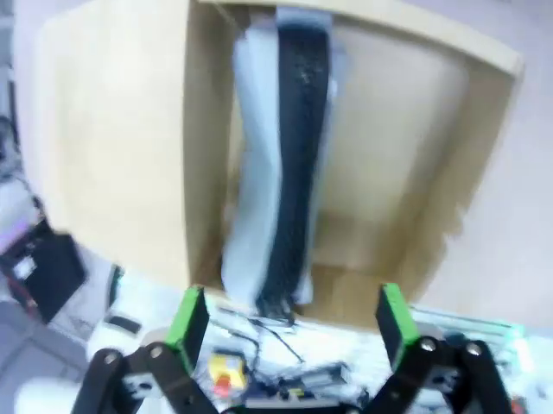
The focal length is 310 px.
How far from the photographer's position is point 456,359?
0.09 metres

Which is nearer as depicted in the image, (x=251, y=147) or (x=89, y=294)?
(x=251, y=147)

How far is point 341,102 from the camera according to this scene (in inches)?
9.15

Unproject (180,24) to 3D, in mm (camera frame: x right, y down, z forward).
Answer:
(-55, -108, 149)

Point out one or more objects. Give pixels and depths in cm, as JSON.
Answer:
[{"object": "box", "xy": [130, 130], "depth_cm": 19.4}, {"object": "pouch", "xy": [276, 165], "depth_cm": 16.2}]

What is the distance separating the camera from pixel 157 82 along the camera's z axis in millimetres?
170

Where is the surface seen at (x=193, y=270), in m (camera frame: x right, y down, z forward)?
(-0.071, 0.048, 0.252)

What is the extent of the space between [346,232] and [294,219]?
0.13 m

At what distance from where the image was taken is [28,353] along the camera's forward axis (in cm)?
268.1

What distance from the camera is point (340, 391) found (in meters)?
0.67

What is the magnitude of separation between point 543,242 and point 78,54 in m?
0.49

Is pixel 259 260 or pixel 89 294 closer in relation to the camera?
pixel 259 260

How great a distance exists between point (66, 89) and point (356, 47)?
0.24 metres

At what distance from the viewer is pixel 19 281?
127.7cm

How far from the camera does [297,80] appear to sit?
0.14 metres

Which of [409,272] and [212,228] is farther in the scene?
[212,228]

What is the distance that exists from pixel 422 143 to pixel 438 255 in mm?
96

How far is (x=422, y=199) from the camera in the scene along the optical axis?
261 millimetres
